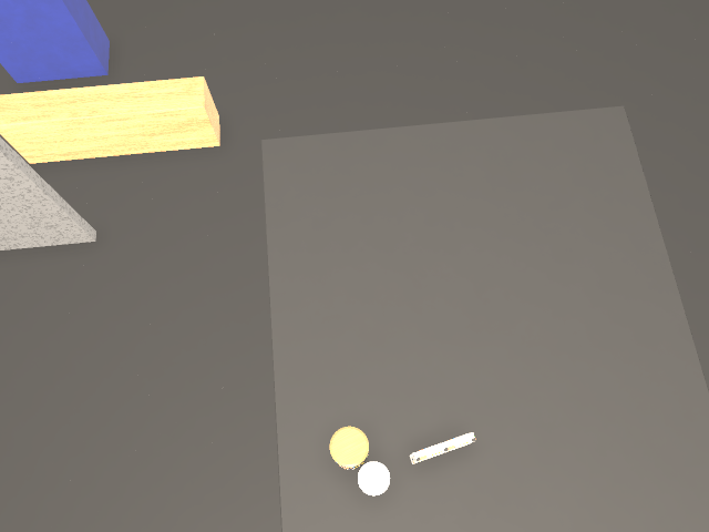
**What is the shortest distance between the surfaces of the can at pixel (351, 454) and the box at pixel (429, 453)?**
about 3.0 inches

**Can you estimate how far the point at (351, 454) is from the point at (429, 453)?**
about 5.4 inches

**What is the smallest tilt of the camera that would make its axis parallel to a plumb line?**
about 20°

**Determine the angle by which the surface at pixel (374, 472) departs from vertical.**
about 90°

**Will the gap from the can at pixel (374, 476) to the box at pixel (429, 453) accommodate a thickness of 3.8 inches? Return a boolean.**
false

